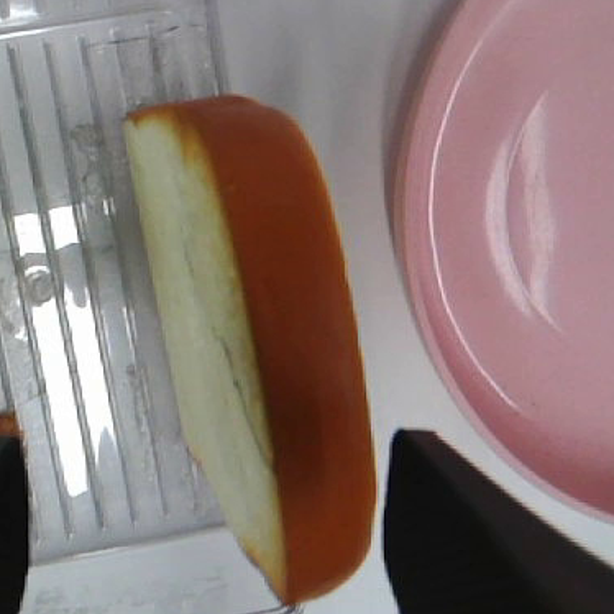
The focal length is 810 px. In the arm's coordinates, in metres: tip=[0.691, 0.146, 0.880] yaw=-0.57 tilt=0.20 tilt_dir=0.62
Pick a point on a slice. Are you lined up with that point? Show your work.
Slice: at (237, 222)
Where the gripper would land: (164, 304)
Offset right in the picture ≈ 0.006 m
Offset up in the picture ≈ 0.038 m
Picture right, in the arm's axes = (cos(yaw), sin(yaw)) = (cos(-0.57), sin(-0.57)) = (0.842, -0.540)
Picture up, in the arm's axes = (-sin(yaw), cos(yaw)) = (0.540, 0.842)
Move = offset right × picture right + offset up × picture up = 0.006 × (0.842, -0.540) + 0.038 × (0.540, 0.842) = (0.026, 0.029) m
New position = tip + move = (0.691, 0.146) + (0.026, 0.029) = (0.717, 0.175) m
Distance to move = √(0.026² + 0.029²) = 0.039 m
Lined up (within 0.02 m)? 0.039 ≥ 0.02, so no
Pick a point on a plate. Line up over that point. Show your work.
Plate: at (565, 194)
Where the gripper would land: (164, 304)
Offset right in the picture ≈ 0.131 m
Offset up in the picture ≈ 0.035 m
Picture right, in the arm's axes = (cos(yaw), sin(yaw)) = (cos(-0.57), sin(-0.57)) = (0.842, -0.540)
Picture up, in the arm's axes = (-sin(yaw), cos(yaw)) = (0.540, 0.842)
Move = offset right × picture right + offset up × picture up = 0.131 × (0.842, -0.540) + 0.035 × (0.540, 0.842) = (0.129, -0.041) m
New position = tip + move = (0.691, 0.146) + (0.129, -0.041) = (0.820, 0.105) m
Distance to move = √(0.129² + (-0.041)²) = 0.135 m
Lined up to begin with (within 0.02 m)? 0.135 ≥ 0.02, so no
